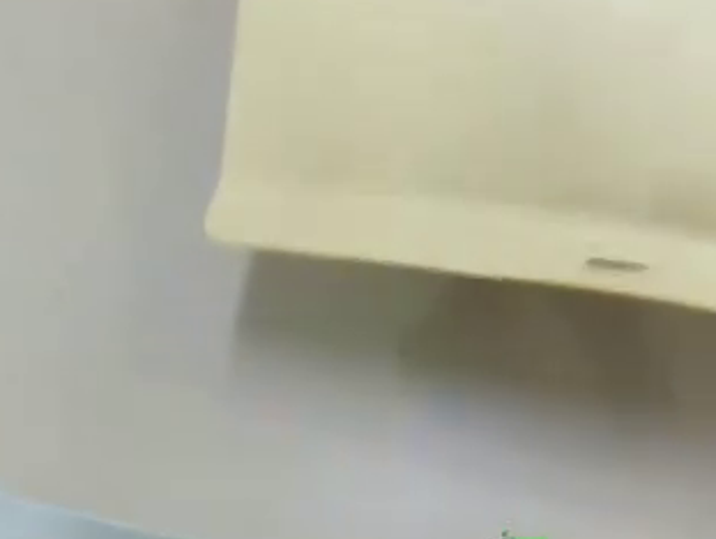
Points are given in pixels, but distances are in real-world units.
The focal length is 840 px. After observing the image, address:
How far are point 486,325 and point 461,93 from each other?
0.085m

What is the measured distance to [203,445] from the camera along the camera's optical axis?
0.271m

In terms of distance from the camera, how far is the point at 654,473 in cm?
25.4

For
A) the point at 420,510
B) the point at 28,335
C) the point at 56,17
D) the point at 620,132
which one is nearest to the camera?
the point at 620,132

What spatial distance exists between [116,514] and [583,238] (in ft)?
0.571

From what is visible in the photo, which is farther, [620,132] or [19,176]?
[19,176]

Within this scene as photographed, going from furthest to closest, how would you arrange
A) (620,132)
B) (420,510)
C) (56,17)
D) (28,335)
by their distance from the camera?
1. (56,17)
2. (28,335)
3. (420,510)
4. (620,132)

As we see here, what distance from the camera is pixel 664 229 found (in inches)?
8.18

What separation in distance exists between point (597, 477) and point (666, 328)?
57 millimetres

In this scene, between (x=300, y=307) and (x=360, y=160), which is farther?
(x=300, y=307)

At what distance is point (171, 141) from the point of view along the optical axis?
1.047 ft

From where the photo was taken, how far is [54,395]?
0.283 m

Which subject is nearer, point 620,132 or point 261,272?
point 620,132

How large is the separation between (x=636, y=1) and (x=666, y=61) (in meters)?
0.021

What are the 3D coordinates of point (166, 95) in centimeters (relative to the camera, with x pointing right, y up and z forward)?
(-7.5, 7.2, 32.8)

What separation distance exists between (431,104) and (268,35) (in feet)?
0.178

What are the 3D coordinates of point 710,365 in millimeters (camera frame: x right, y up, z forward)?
(121, -29, 266)

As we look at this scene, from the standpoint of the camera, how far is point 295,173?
9.31 inches

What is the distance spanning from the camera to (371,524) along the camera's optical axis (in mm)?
256

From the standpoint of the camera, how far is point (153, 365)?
0.930ft

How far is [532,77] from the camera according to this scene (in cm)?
22.5

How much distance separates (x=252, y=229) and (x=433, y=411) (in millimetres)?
86

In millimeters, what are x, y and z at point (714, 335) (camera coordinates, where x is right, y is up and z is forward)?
(124, -19, 270)
